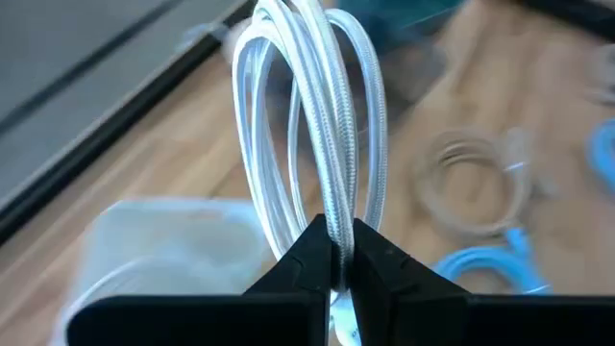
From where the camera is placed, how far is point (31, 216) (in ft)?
1.068

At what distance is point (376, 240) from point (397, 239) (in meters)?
0.280

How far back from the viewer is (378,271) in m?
0.068

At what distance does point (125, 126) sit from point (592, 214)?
0.584 m

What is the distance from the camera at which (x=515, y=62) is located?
493 mm

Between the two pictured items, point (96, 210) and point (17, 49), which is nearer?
point (96, 210)

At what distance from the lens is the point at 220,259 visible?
30.0 cm

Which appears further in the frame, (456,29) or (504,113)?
(456,29)

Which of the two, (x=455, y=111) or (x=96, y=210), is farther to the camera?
(x=455, y=111)

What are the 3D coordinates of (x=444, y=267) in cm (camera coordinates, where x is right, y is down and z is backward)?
(14.1, 9.6, -32.6)

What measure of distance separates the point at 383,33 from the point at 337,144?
406 millimetres

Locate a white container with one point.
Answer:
(144, 259)

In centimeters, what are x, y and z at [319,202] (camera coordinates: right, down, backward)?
(1.1, 3.0, -35.6)

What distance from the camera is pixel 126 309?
0.116ft

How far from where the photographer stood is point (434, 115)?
1.415 feet

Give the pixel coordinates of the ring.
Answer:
(333,231)

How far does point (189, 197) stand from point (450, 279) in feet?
0.972

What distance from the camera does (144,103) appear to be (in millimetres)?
387

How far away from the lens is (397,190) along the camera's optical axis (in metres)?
0.374
